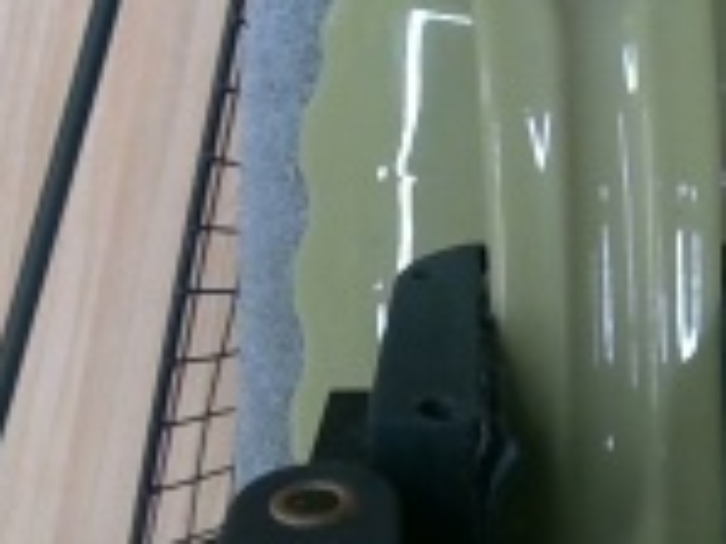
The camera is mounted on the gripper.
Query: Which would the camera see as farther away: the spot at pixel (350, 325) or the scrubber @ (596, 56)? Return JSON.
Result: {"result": "spot at pixel (350, 325)"}
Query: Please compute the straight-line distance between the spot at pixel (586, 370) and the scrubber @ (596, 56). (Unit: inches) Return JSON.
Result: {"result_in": 1}
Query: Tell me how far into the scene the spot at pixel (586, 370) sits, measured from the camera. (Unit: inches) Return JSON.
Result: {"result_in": 3}
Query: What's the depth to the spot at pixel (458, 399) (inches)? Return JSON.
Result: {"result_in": 3}
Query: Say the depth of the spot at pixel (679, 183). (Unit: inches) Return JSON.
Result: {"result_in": 3}
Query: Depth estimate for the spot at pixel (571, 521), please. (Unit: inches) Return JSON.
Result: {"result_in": 3}
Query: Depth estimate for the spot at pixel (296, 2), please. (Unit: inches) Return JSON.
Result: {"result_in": 5}
